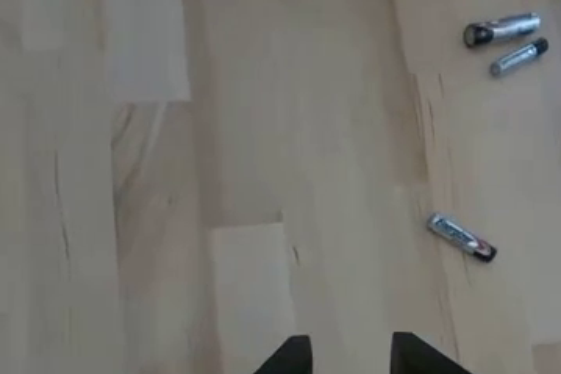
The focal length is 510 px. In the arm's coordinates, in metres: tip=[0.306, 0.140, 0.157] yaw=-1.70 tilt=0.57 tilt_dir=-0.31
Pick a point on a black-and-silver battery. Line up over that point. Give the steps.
Black-and-silver battery: pixel (441, 224)
Spot straight below the gripper: (278, 361)
Error right in the picture ≈ 0.096 m
Error up in the picture ≈ 0.079 m
Picture right, in the arm's axes = (cos(yaw), sin(yaw)) = (cos(-1.70), sin(-1.70)) = (-0.129, -0.992)
Picture up, in the arm's axes = (-sin(yaw), cos(yaw)) = (0.992, -0.129)
Move = error right · picture right + error up · picture up = 0.096 · (-0.129, -0.992) + 0.079 · (0.992, -0.129) = (0.066, -0.105) m
New position = tip + move = (0.306, 0.140) + (0.066, -0.105) = (0.372, 0.035) m
Distance to move = √(0.066² + (-0.105)²) = 0.124 m
Lined up before moving (within 0.02 m)? 0.124 ≥ 0.02, so no
